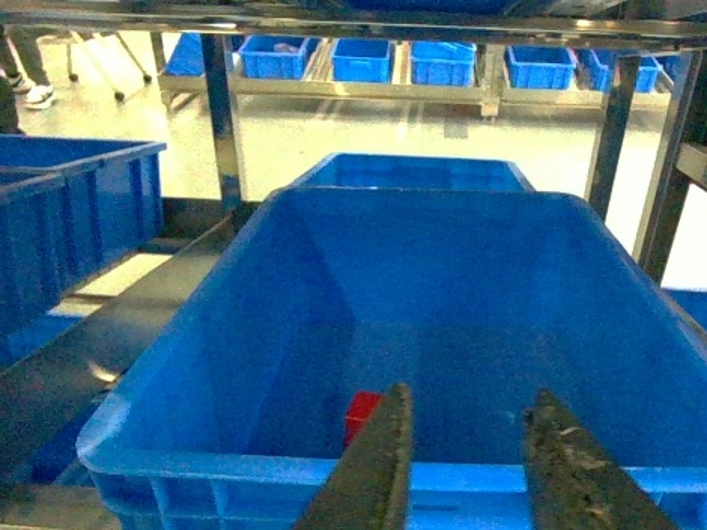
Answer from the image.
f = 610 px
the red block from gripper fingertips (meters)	0.42
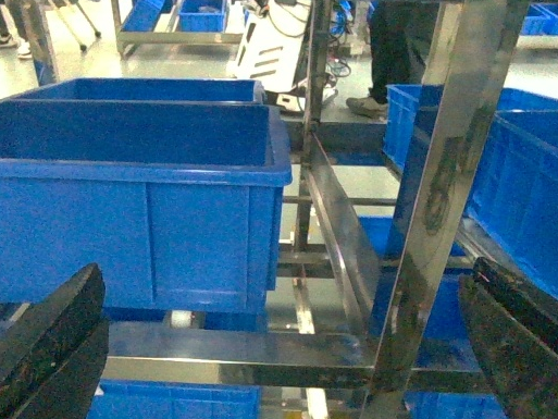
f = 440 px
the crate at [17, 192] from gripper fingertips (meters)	0.40
